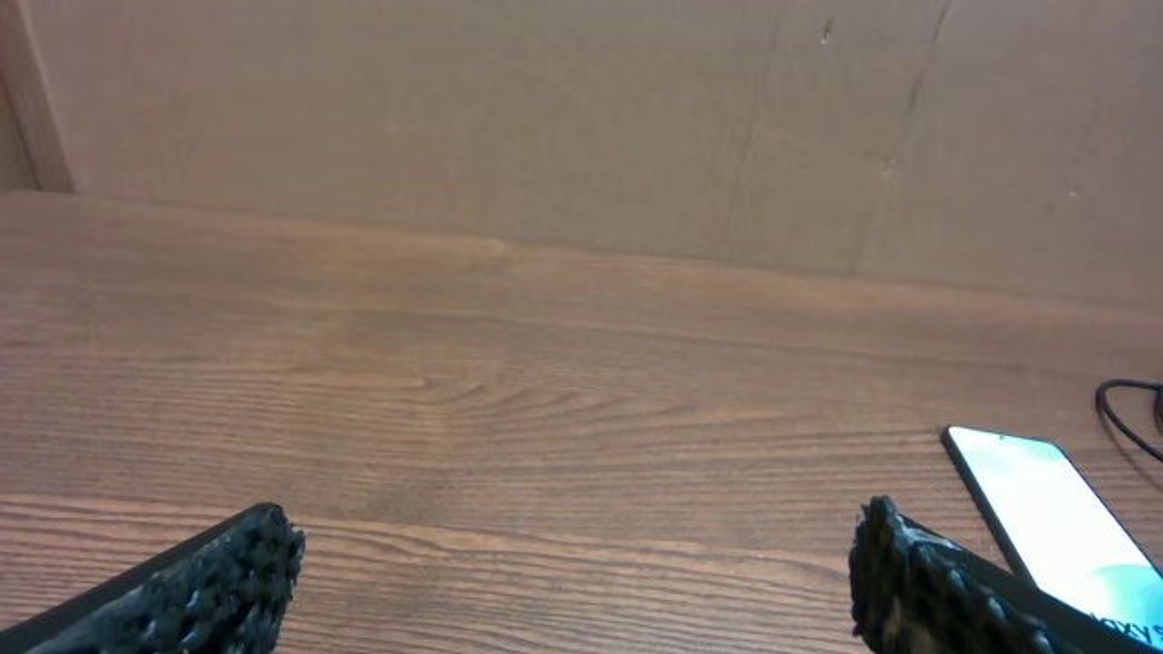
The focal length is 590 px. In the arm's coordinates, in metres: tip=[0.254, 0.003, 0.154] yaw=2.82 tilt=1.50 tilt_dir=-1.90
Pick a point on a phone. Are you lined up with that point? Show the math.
Phone: at (1073, 551)
Going straight down, the gripper lands: below the picture
Offset right in the picture: about 0.288 m
Offset up in the picture: about 0.149 m
Picture right, in the arm's axes = (cos(yaw), sin(yaw)) = (cos(2.82), sin(2.82)) = (-0.949, 0.316)
Picture up, in the arm's axes = (-sin(yaw), cos(yaw)) = (-0.316, -0.949)
Move = offset right * picture right + offset up * picture up = 0.288 * (-0.949, 0.316) + 0.149 * (-0.316, -0.949) = (-0.320, -0.050) m
New position = tip + move = (0.254, 0.003) + (-0.320, -0.050) = (-0.066, -0.047) m
Distance to move = sqrt((-0.320)^2 + (-0.050)^2) = 0.324 m
Lined up (within 0.02 m)? 0.324 >= 0.02, so no
